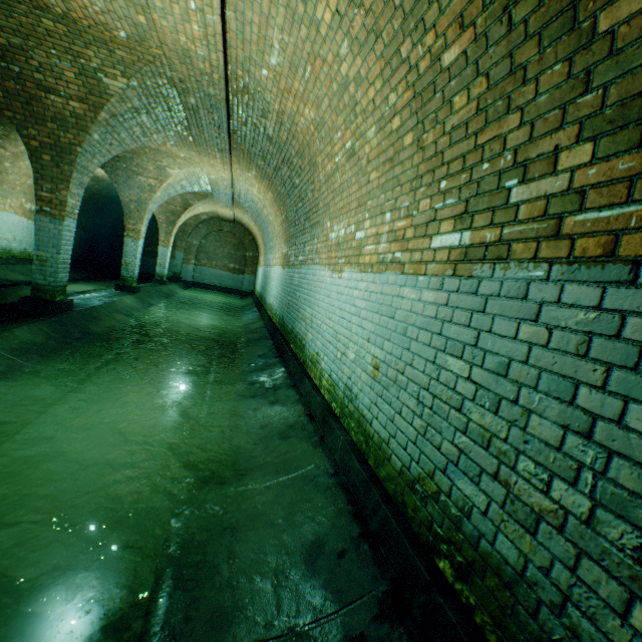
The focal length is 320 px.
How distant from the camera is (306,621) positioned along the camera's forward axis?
1.76m

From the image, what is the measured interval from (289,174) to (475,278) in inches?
221

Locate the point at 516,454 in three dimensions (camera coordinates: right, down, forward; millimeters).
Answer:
(852, 585, 1402)

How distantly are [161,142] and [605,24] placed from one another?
857 cm

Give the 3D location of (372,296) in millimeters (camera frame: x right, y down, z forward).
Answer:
(493, -235, 3066)

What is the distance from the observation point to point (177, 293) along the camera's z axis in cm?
1577

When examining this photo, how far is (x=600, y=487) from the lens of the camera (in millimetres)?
1087

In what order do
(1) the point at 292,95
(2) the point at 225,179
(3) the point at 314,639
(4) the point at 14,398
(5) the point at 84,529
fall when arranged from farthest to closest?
(2) the point at 225,179, (1) the point at 292,95, (4) the point at 14,398, (5) the point at 84,529, (3) the point at 314,639

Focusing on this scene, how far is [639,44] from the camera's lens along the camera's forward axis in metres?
1.10

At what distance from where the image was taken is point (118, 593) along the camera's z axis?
196 cm

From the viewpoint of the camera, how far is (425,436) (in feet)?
6.59

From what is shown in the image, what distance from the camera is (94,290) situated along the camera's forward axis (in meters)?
12.3

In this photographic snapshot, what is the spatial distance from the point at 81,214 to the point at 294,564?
20612mm

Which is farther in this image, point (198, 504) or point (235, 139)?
point (235, 139)

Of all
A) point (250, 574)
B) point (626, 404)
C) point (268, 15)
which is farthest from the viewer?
point (268, 15)

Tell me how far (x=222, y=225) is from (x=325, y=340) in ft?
60.8

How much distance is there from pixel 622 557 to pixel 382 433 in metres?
1.59

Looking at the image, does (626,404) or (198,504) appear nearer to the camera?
(626,404)

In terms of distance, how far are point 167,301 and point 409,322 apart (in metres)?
12.5

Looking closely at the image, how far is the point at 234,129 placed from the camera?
666cm

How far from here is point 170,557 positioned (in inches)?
83.4

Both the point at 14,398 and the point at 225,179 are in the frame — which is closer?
the point at 14,398

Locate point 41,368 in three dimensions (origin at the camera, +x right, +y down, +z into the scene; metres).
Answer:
(-3.88, 0.66, 4.46)
